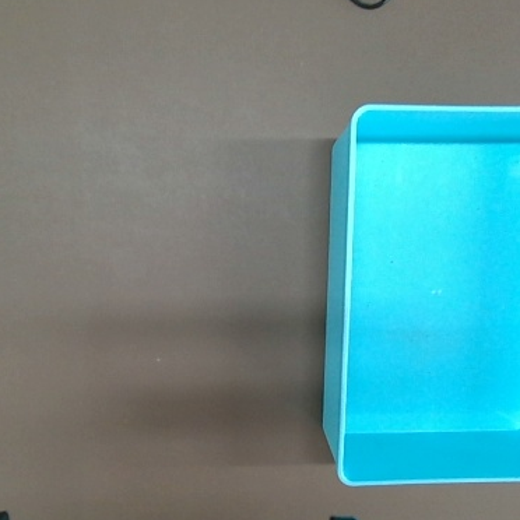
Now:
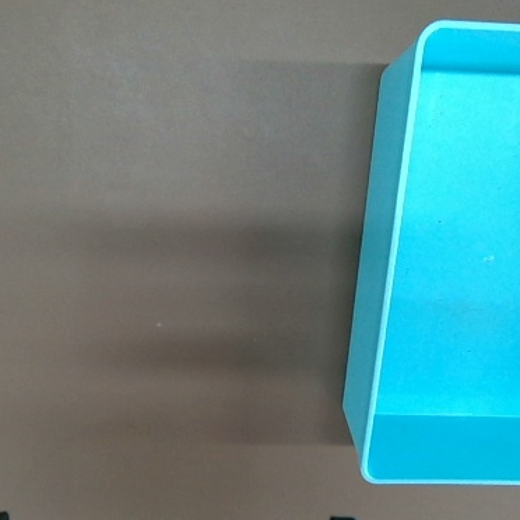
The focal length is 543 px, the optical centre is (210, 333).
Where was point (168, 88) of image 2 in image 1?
[160, 163]
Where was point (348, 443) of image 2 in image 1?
[330, 461]
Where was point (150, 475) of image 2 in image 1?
[153, 498]
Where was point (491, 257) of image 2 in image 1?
[438, 290]
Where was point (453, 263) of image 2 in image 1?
[406, 296]
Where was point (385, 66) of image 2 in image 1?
[334, 140]
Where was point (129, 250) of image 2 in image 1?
[131, 296]
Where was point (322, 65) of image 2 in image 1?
[284, 141]
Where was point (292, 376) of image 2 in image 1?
[276, 401]
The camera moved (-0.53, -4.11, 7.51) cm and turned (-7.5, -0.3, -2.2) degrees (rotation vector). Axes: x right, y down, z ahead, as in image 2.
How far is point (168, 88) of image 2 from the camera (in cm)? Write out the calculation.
Match in image 1: (160, 163)
Lens distortion: small
With the camera's turn undone = (160, 163) rotated by (7.5, 0.3, 2.2) degrees = (169, 79)
Shift in y = 79 - 88 = -9 px, too small to triangulate
Estimated depth: about 42.7 cm
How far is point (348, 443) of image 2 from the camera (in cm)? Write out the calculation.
Match in image 1: (330, 461)
Lens distortion: small
With the camera's turn undone = (330, 461) rotated by (7.5, 0.3, 2.2) degrees = (327, 392)
Shift in y = 392 - 443 = -51 px
Pixels from centre = 392 - 333 = 59 px
Depth = (focal length * move down - pixels from centre * move ahead) / shift = (543 * (-4.11) - 59 * 7.51) / (-51) = (-2231.73 - 443.09) / (-51) = -2674.82 / (-51) = 52.4 cm
